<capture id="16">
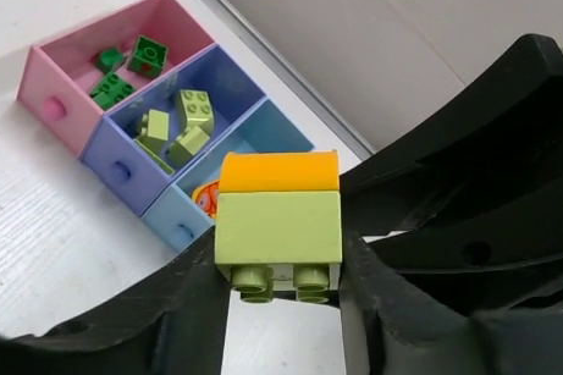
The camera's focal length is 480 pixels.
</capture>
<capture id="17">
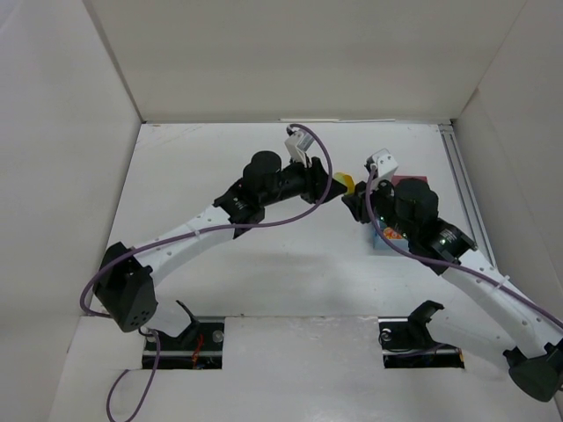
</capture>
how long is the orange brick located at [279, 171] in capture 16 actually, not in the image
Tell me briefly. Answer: 3.1 centimeters or so.
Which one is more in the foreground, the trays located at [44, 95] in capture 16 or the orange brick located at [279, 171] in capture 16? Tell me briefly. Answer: Looks like the orange brick.
